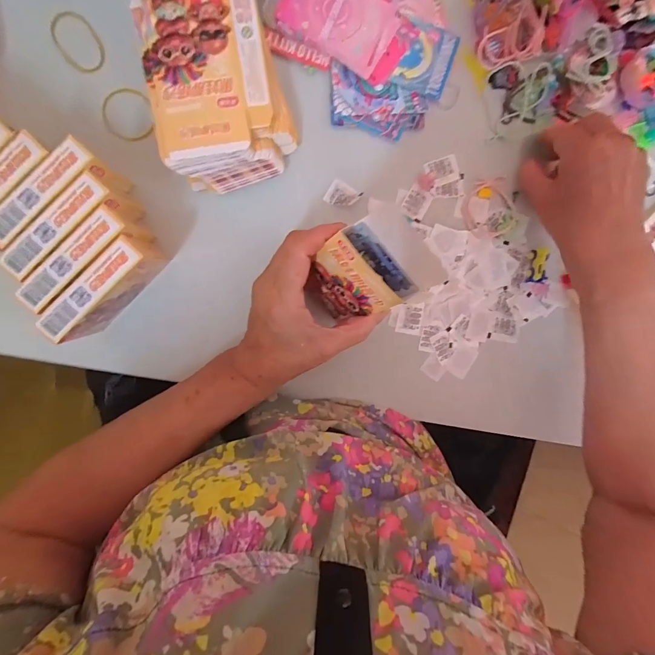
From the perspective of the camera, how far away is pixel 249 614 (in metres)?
0.148

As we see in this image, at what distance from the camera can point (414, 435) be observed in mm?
325

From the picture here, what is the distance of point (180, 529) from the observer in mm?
178

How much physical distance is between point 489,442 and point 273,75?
1.676 feet

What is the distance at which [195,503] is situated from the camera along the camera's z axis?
0.640 feet

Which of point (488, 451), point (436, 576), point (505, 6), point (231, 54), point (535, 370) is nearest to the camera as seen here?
point (436, 576)

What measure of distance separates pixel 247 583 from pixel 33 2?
1.499ft

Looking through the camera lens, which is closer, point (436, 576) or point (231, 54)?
point (436, 576)

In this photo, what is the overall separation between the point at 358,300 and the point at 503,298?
166mm

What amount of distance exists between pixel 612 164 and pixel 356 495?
0.301 meters

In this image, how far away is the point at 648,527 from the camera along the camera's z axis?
0.766 feet

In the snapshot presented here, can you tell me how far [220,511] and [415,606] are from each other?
0.111 metres

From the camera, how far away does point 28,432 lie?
715 mm

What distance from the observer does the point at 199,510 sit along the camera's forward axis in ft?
0.621

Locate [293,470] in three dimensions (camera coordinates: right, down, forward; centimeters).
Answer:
(-2.2, 9.4, 22.4)

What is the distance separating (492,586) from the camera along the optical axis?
19.3cm

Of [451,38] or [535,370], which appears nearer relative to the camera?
[451,38]

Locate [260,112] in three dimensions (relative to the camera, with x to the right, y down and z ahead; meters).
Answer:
(-0.051, -0.162, 0.257)

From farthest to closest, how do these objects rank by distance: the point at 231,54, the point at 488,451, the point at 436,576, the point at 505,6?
the point at 488,451 > the point at 505,6 > the point at 231,54 > the point at 436,576

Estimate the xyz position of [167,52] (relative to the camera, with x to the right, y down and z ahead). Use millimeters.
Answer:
(-118, -204, 253)

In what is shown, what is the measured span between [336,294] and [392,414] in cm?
13.3

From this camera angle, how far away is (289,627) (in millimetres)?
148

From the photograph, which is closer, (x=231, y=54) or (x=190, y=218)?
(x=231, y=54)
